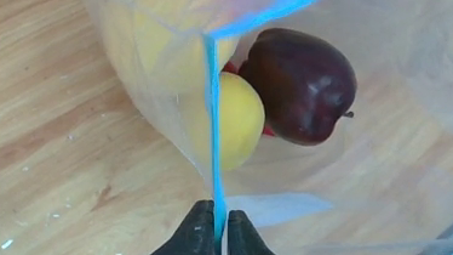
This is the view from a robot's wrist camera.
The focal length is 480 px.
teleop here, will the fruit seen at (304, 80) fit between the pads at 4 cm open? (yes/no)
no
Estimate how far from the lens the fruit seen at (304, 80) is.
30.1 cm
